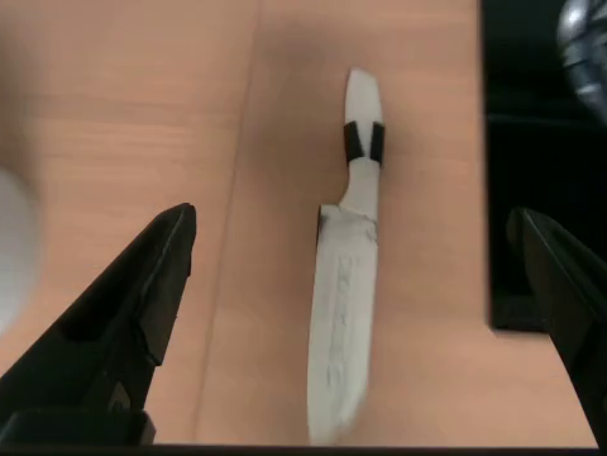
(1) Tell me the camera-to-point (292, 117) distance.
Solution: about 35.6 cm
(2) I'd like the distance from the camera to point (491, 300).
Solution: about 30.2 cm
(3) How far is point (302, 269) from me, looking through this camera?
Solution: about 31.5 cm
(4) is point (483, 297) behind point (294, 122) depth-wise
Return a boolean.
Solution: false
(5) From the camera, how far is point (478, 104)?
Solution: about 35.4 cm
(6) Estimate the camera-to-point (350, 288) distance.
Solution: about 29.7 cm
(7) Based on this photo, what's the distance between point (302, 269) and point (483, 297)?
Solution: about 13.7 cm
